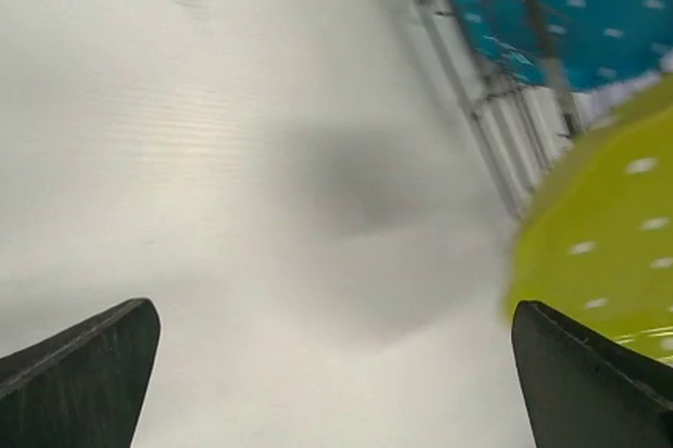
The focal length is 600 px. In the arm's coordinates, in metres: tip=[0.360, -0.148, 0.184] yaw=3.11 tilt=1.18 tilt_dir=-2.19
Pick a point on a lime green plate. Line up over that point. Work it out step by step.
Lime green plate: pixel (649, 239)
Spot straight below the gripper: (30, 279)
Gap right in the image ≈ 0.168 m
Gap up in the image ≈ 0.018 m
Image right, in the arm's axes = (cos(yaw), sin(yaw)) = (cos(3.11), sin(3.11)) = (-1.000, 0.032)
Image up, in the arm's axes = (-sin(yaw), cos(yaw)) = (-0.032, -1.000)
Move = gap right * image right + gap up * image up = 0.168 * (-1.000, 0.032) + 0.018 * (-0.032, -1.000) = (-0.169, -0.013) m
Goal = tip + move = (0.360, -0.148) + (-0.169, -0.013) = (0.191, -0.161) m
Distance to move = sqrt((-0.169)^2 + (-0.013)^2) = 0.169 m
Lined up before moving (within 0.02 m)? 0.169 >= 0.02, so no
